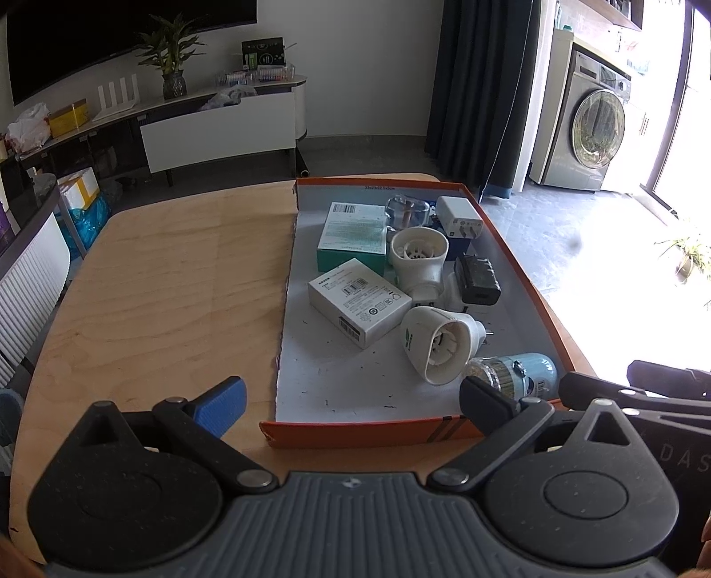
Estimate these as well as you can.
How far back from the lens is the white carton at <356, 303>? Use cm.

27.6 centimeters, roughly.

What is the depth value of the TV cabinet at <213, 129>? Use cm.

Roughly 100.4 centimeters from the viewpoint.

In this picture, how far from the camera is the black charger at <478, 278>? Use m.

It's 0.270 meters away.

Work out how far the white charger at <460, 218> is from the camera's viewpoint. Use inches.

Estimated at 12.7 inches.

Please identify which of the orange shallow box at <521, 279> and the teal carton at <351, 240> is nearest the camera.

The orange shallow box is nearer the lens.

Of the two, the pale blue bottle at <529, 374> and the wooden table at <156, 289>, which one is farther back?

The wooden table is farther.

